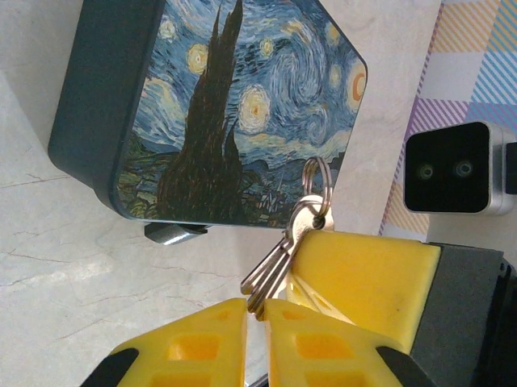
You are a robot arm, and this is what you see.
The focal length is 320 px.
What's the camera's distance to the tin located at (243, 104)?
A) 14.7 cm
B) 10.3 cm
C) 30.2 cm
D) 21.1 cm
A) 14.7 cm
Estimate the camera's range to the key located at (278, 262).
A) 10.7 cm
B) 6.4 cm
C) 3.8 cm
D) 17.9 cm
A) 10.7 cm
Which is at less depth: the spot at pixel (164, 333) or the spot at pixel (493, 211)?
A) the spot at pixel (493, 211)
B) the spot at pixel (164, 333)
B) the spot at pixel (164, 333)
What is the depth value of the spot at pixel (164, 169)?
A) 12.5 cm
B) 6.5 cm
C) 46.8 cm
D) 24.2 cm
A) 12.5 cm
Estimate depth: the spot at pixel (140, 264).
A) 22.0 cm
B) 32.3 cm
A) 22.0 cm
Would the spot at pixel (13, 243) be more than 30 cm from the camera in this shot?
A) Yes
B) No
B) No
